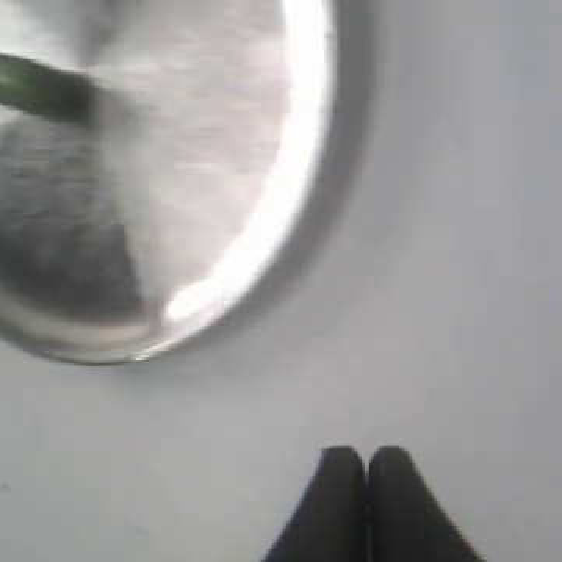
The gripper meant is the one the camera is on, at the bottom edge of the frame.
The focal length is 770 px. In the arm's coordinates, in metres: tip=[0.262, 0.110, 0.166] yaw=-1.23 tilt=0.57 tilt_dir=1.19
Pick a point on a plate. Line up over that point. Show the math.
Plate: at (241, 266)
Where the gripper would land: (547, 447)
Gap right in the image ≈ -0.120 m
Gap up in the image ≈ 0.065 m
Image right, in the arm's axes = (cos(yaw), sin(yaw)) = (cos(-1.23), sin(-1.23)) = (0.334, -0.942)
Image up, in the arm's axes = (-sin(yaw), cos(yaw)) = (0.942, 0.334)
Move = gap right * image right + gap up * image up = -0.120 * (0.334, -0.942) + 0.065 * (0.942, 0.334) = (0.021, 0.135) m
Target = tip + move = (0.262, 0.110) + (0.021, 0.135) = (0.283, 0.245) m
Length of the move = sqrt(0.021^2 + 0.135^2) = 0.137 m
Lined up before the move (within 0.02 m)? 0.137 >= 0.02, so no
